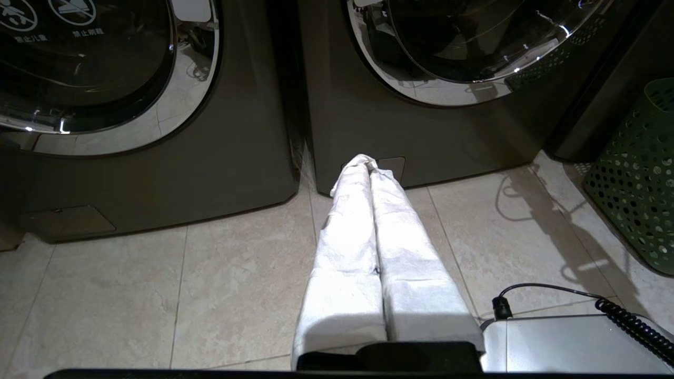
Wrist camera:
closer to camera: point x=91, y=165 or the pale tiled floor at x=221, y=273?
point x=91, y=165
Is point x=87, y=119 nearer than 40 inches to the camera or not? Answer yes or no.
yes
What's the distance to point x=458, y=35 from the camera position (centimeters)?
about 64.9 centimeters
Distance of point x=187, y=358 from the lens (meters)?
about 0.768 meters
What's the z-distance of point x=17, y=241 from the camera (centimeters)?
about 94.5 centimeters
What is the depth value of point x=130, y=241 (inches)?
about 37.6 inches
